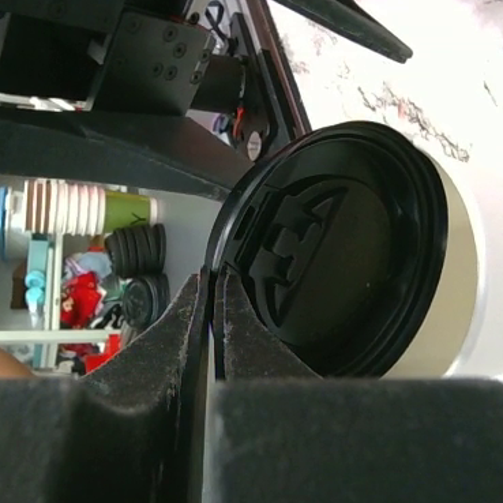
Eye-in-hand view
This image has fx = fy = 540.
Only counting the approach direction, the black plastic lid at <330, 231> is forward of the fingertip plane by 1 inch.
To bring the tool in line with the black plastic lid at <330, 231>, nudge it right.
